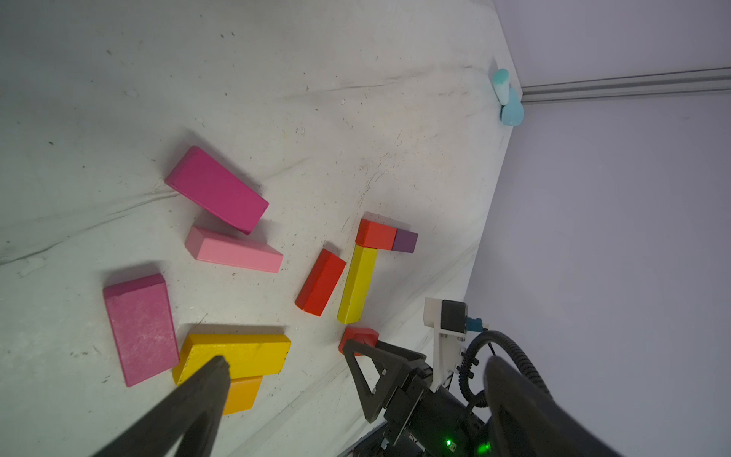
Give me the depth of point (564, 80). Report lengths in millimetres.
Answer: ~597 millimetres.
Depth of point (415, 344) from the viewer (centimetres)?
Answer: ~50.6 centimetres.
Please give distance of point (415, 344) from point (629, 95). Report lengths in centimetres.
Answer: ~68.0 centimetres.
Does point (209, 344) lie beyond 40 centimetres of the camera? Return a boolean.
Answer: False
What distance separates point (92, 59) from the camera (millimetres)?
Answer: ~130 millimetres.
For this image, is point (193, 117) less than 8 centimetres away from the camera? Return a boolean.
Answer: False
